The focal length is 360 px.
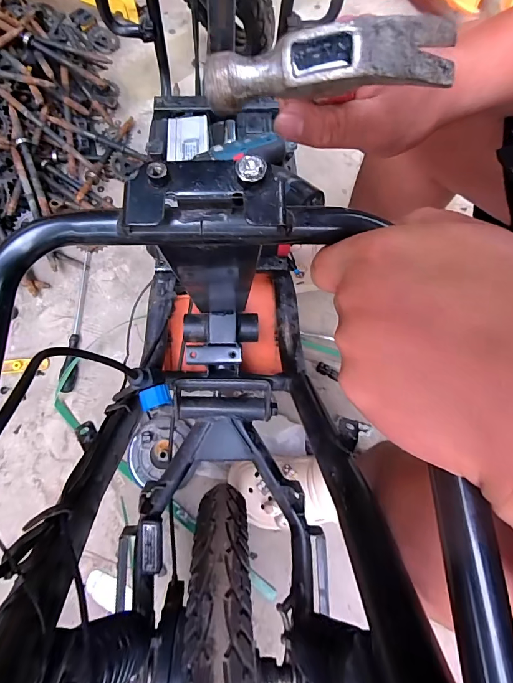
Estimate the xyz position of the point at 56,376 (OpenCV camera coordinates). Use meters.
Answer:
(-0.403, 0.062, 0.712)

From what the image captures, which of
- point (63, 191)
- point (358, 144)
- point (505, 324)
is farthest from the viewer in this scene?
point (63, 191)

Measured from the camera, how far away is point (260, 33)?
589mm

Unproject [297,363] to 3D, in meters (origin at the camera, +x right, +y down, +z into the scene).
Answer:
(0.050, 0.020, 0.489)

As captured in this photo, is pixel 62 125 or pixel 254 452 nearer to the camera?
pixel 254 452

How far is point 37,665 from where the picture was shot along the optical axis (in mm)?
209

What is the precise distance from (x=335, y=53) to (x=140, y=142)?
879 mm

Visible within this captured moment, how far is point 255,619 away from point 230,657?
1.230 feet

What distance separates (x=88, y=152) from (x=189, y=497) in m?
0.797

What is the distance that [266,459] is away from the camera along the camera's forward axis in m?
0.481

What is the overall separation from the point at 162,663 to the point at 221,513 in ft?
0.537

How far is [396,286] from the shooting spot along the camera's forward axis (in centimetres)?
13.8

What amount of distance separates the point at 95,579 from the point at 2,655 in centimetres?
55.2

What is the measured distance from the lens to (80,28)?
33.75 inches

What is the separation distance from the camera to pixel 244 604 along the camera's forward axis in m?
0.390

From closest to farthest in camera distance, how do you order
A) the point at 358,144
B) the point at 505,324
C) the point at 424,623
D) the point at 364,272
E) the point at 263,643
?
the point at 505,324 < the point at 364,272 < the point at 358,144 < the point at 424,623 < the point at 263,643

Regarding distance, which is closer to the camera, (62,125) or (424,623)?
(424,623)

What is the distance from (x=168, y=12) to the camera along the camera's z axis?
0.924m

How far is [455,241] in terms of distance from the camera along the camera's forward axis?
133 millimetres

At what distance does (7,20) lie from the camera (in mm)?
647

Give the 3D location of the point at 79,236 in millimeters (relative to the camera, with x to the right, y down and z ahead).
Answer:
(-88, -53, 164)

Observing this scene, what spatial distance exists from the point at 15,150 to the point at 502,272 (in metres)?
0.916
